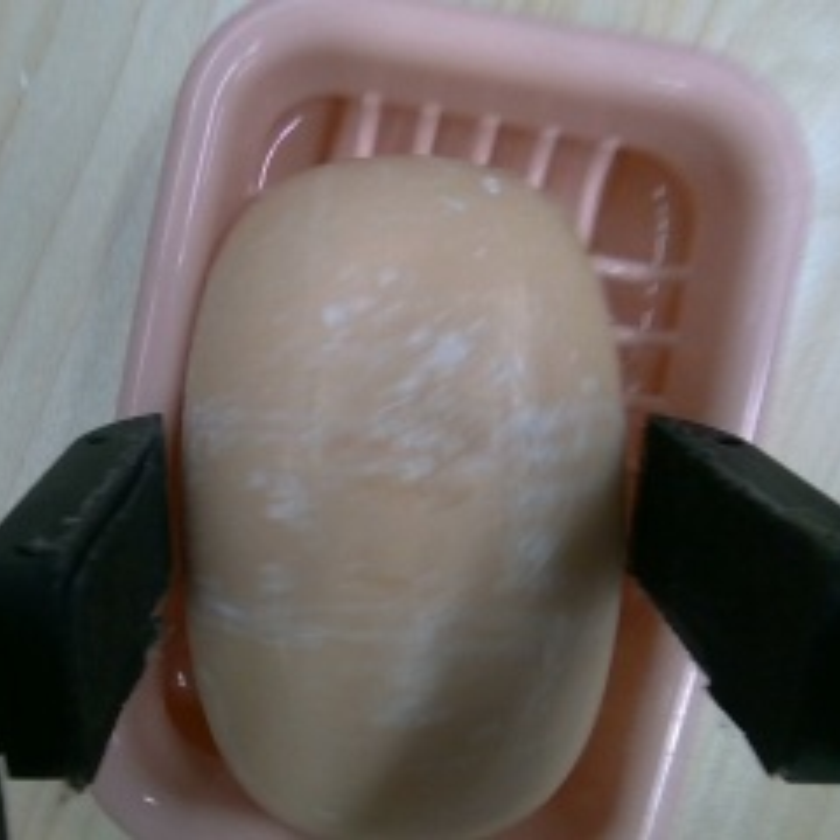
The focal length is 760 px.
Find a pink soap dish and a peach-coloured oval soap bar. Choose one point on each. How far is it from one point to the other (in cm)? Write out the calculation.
Pink soap dish: at (638, 127), depth ~ 10.6 cm
Peach-coloured oval soap bar: at (404, 418), depth ~ 7.7 cm
Offset across the image ~ 5.4 cm
Depth offset = 10.6 - 7.7 = 2.9 cm
Distance = sqrt(offset across the image**2 + depth offset**2) = sqrt(5.4**2 + 2.9**2) = 6.1 cm
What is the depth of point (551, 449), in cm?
8.0
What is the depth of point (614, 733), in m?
0.11
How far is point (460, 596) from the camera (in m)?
0.08
